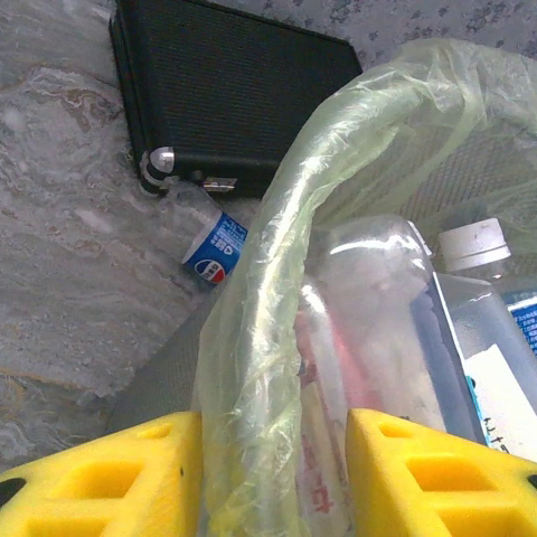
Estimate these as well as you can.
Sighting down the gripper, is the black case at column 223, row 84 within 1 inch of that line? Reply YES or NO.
NO
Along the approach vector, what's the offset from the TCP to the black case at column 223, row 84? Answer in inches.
15 inches
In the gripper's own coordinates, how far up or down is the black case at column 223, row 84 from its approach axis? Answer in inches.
2 inches up
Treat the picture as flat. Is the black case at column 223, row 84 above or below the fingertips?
above
